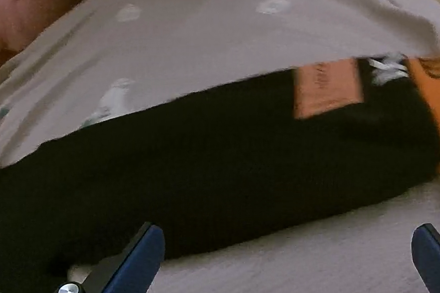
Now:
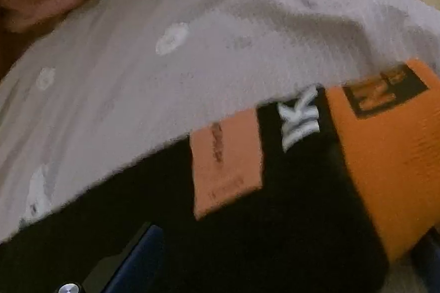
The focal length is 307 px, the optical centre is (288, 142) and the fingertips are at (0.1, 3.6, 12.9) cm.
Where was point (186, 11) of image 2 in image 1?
out of view
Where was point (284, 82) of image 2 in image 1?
[370, 50]
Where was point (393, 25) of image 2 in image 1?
out of view
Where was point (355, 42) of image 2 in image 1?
[424, 36]
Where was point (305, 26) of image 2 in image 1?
[391, 18]
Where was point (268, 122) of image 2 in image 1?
[363, 68]
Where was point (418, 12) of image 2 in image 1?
out of view
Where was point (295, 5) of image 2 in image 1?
[385, 3]
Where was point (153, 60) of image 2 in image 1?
[252, 17]
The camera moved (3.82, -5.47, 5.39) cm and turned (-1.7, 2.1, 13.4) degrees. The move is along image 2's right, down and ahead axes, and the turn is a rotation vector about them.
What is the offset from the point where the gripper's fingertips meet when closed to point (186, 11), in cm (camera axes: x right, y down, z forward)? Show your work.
Match in image 1: out of view, so can't triangulate
Depth: about 24.4 cm
Right of the camera: about -9.1 cm
Down from the camera: about -11.6 cm
From the fingertips = (right, down, depth) - fingertips = (-9.1, -11.6, 24.4) - (0.1, 3.6, 12.9) = (-9.2, -15.2, 11.5) cm
Would closing now pinch that exact spot? no
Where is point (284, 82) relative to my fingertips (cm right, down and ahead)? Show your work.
Match in image 1: (370, 50)
Lens distortion: too large to triangulate
Depth: about 15.8 cm
Right of the camera = (x - centre x) * depth / focal length = (284 - 288) * 15.8 / 307 = -0.2 cm
Down from the camera = (y - centre y) * depth / focal length = (82 - 142) * 15.8 / 307 = -3.1 cm
From the fingertips = (right, down, depth) - fingertips = (-0.2, -3.1, 15.8) - (0.1, 3.6, 12.9) = (-0.3, -6.7, 2.9) cm
Would closing now pinch that exact spot? no
